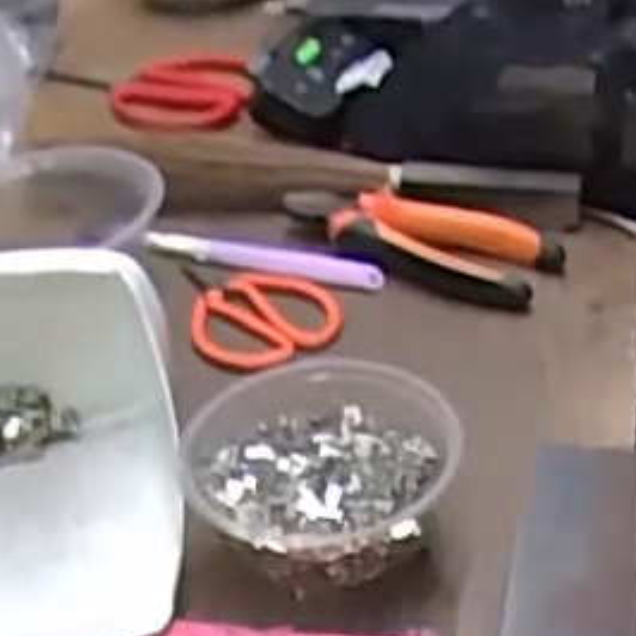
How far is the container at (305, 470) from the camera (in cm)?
54.3
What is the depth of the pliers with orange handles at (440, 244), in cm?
71.6
